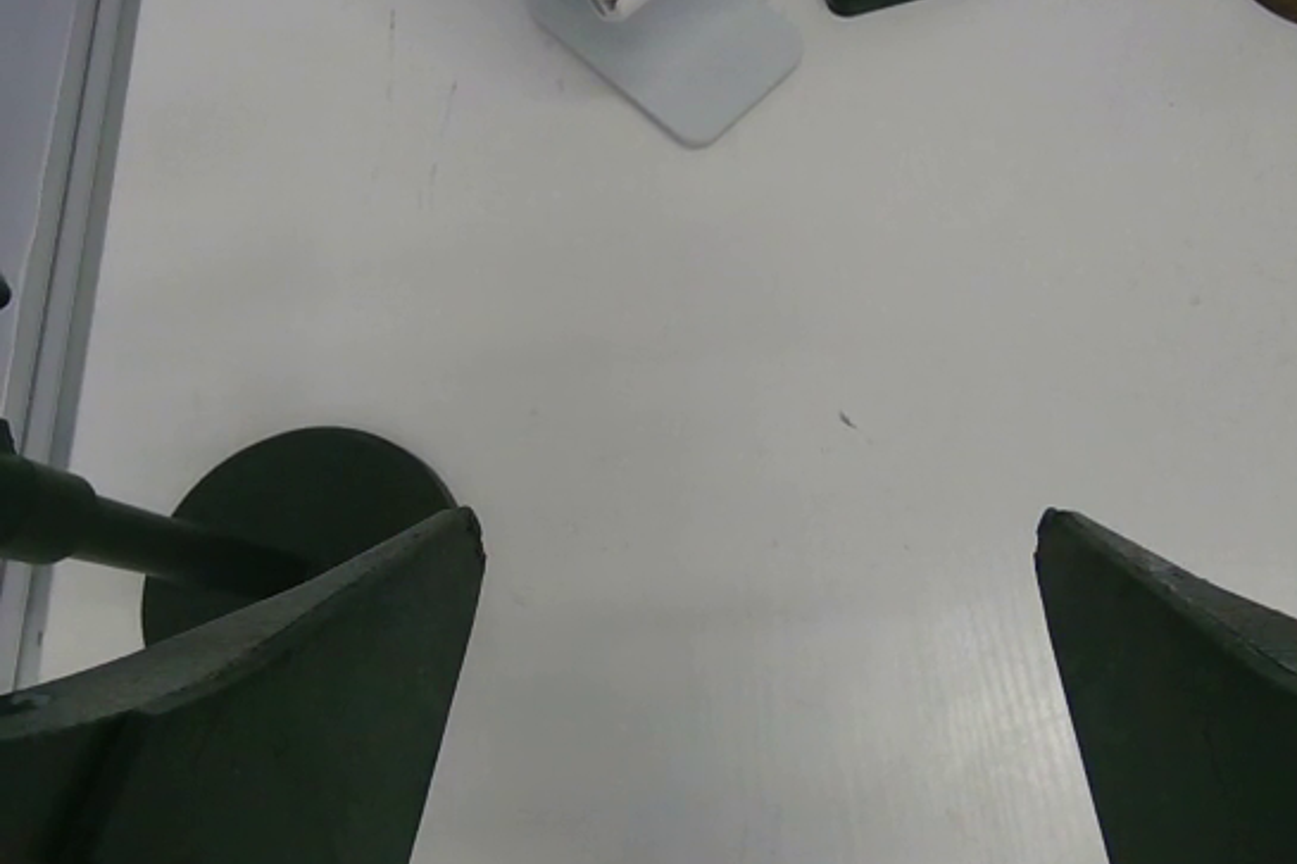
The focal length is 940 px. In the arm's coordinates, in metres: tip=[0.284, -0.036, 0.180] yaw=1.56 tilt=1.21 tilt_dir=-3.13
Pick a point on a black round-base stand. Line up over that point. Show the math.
Black round-base stand: pixel (320, 493)
Going straight down, the gripper lands at: (798, 636)
Gap right in the picture ≈ -0.166 m
Gap up in the picture ≈ 0.048 m
Picture right, in the arm's axes = (cos(yaw), sin(yaw)) = (cos(1.56), sin(1.56)) = (0.011, 1.000)
Picture up, in the arm's axes = (-sin(yaw), cos(yaw)) = (-1.000, 0.011)
Move = gap right * picture right + gap up * picture up = -0.166 * (0.011, 1.000) + 0.048 * (-1.000, 0.011) = (-0.050, -0.165) m
Goal = tip + move = (0.284, -0.036) + (-0.050, -0.165) = (0.234, -0.201) m
Length of the move = sqrt((-0.050)^2 + (-0.165)^2) = 0.172 m
Lined up before moving (within 0.02 m)? 0.172 >= 0.02, so no
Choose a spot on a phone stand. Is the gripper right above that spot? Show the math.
Phone stand: pixel (700, 53)
Going straight down, the gripper lands at: (798, 636)
Gap right in the picture ≈ -0.036 m
Gap up in the picture ≈ 0.230 m
Picture right, in the arm's axes = (cos(yaw), sin(yaw)) = (cos(1.56), sin(1.56)) = (0.011, 1.000)
Picture up, in the arm's axes = (-sin(yaw), cos(yaw)) = (-1.000, 0.011)
Move = gap right * picture right + gap up * picture up = -0.036 * (0.011, 1.000) + 0.230 * (-1.000, 0.011) = (-0.230, -0.033) m
Goal = tip + move = (0.284, -0.036) + (-0.230, -0.033) = (0.054, -0.069) m
Length of the move = sqrt((-0.230)^2 + (-0.033)^2) = 0.232 m
Lined up (within 0.02 m)? 0.232 >= 0.02, so no
